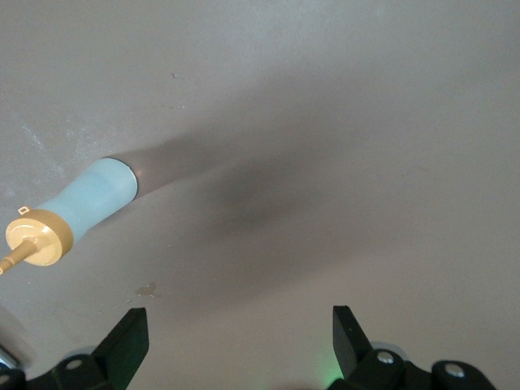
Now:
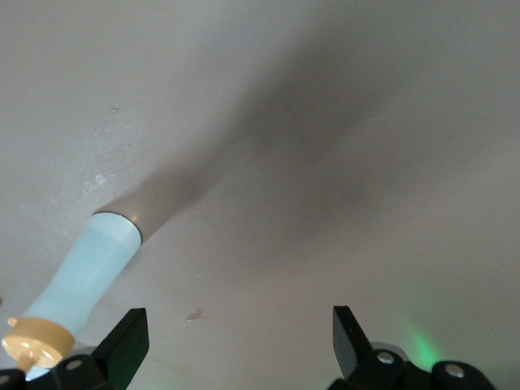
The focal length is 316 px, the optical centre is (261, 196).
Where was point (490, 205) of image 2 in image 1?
[415, 235]
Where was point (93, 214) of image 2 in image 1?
[103, 157]
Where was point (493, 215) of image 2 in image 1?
[415, 244]
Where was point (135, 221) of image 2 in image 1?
[138, 175]
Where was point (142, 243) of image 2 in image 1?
[135, 198]
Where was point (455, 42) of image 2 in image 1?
[417, 111]
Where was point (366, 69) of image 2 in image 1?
[362, 109]
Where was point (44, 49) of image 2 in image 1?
[141, 13]
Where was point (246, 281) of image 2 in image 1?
[211, 261]
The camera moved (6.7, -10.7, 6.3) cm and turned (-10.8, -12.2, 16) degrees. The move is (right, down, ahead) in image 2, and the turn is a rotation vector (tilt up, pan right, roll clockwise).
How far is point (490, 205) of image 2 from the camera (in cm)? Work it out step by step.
Match in image 1: (415, 235)
Lens distortion: small
With the camera's turn undone = (415, 235) rotated by (10.8, 12.2, -16) degrees = (507, 116)
Parallax in y = 116 - 205 = -89 px
Pixels from centre = 116 - 196 = -80 px
Depth = (focal length * move down - pixels from centre * move ahead) / parallax = (316 * (-10.7) - (-80) * 6.3) / (-89) = (-3381.2 - (-504)) / (-89) = -2877.2 / (-89) = 32.3 cm
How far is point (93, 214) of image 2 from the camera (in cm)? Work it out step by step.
Match in image 1: (103, 157)
Lens distortion: small
With the camera's turn undone = (103, 157) rotated by (10.8, 12.2, -16) degrees = (164, 135)
Parallax in y = 135 - 214 = -79 px
Pixels from centre = 135 - 196 = -61 px
Depth = (focal length * move down - pixels from centre * move ahead) / parallax = (316 * (-10.7) - (-61) * 6.3) / (-79) = (-3381.2 - (-384.3)) / (-79) = -2996.9 / (-79) = 37.9 cm
